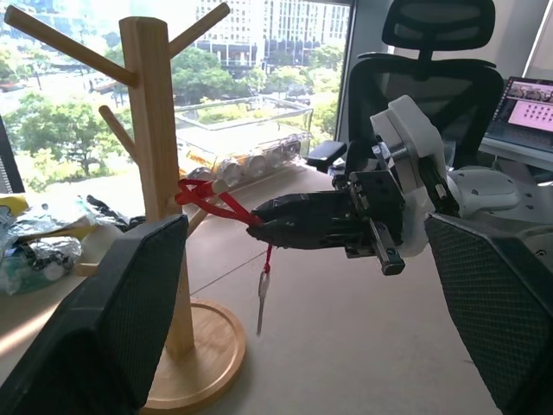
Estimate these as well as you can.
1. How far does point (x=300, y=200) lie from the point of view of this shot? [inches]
Depth: 9in.
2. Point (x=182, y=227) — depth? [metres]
Estimated at 0.09m.
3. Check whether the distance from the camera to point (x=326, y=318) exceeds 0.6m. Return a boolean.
false
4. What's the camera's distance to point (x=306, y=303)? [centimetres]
41cm from the camera.
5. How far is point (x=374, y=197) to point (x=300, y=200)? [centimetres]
approx 5cm
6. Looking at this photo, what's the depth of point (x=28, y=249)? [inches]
Around 16in.
